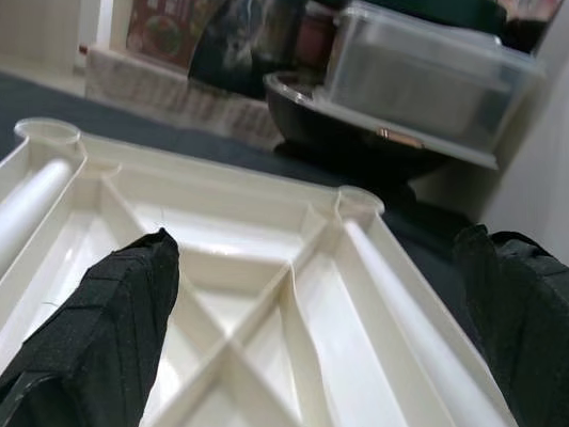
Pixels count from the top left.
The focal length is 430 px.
| camera-to-spot at (491, 124) distance | 60 cm |
| the spot at (481, 35) camera depth | 60 cm |
| the spot at (252, 282) vs the spot at (70, 334) depth delta | 24 cm |
| depth of the spot at (565, 58) | 55 cm |
| distance from camera to the spot at (100, 339) | 7 cm |
